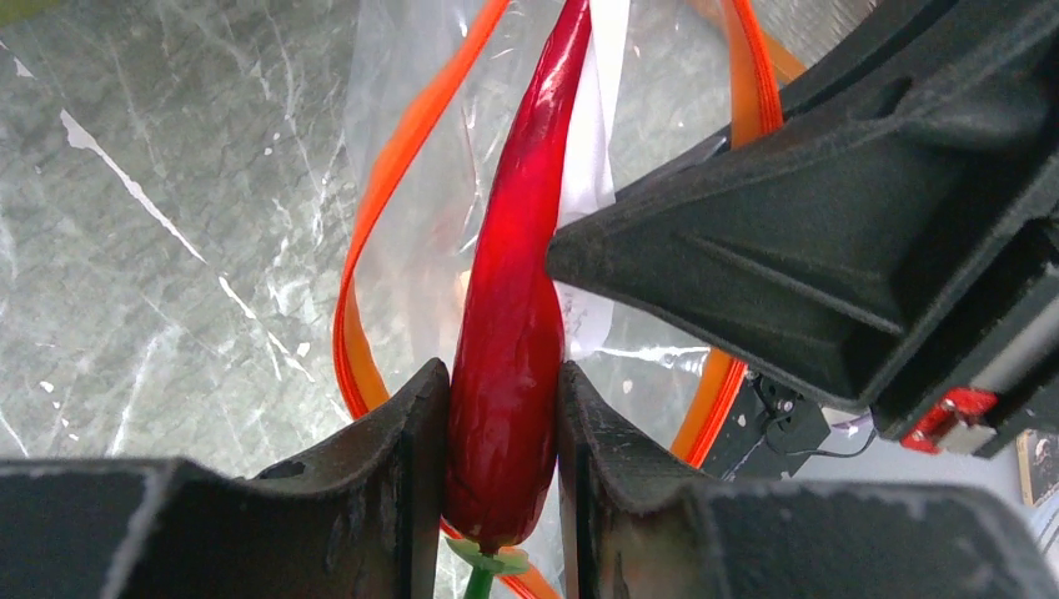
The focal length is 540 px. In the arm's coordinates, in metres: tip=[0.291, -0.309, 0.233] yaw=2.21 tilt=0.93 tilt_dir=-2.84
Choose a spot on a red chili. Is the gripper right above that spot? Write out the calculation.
Red chili: pixel (508, 352)
Spot straight below the gripper: (381, 320)
Offset right in the picture ≈ -0.007 m (measured parallel to the ground, though from here the point appears right of the landing spot)
Offset up in the picture ≈ 0.007 m (measured parallel to the ground, though from here the point appears below the landing spot)
Picture right, in the arm's axes = (cos(yaw), sin(yaw)) = (cos(2.21), sin(2.21)) = (-0.597, 0.803)
Picture up, in the arm's axes = (-sin(yaw), cos(yaw)) = (-0.803, -0.597)
Move = offset right × picture right + offset up × picture up = -0.007 × (-0.597, 0.803) + 0.007 × (-0.803, -0.597) = (-0.001, -0.010) m
Goal = tip + move = (0.291, -0.309) + (-0.001, -0.010) = (0.290, -0.319) m
Distance to move = √((-0.001)² + (-0.010)²) = 0.010 m
Lined up (within 0.02 m)? 0.010 < 0.02, so yes
